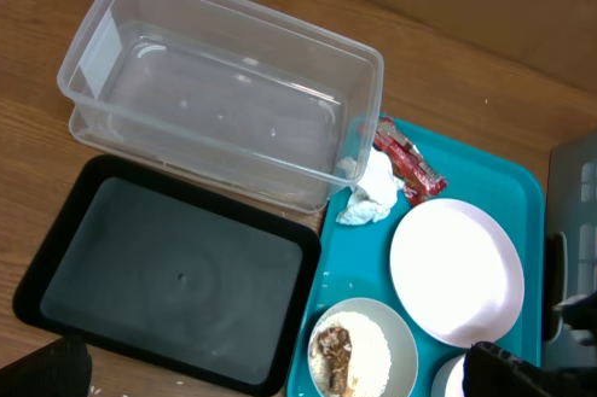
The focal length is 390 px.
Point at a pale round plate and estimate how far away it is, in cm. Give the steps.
Location: (456, 267)
Edge pixels: (417, 206), (496, 339)
Apparent size = √((496 − 417)² + (339 − 206)²) = 155 px
True size ≈ 18.8 cm
Depth = focal length × true size ÷ apparent size = 390 × 18.8 ÷ 155 = 47.3 cm
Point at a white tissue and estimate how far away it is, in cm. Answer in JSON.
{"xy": [372, 199], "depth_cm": 48.1}
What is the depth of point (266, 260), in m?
0.457
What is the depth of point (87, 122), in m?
0.429
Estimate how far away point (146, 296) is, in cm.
41.8
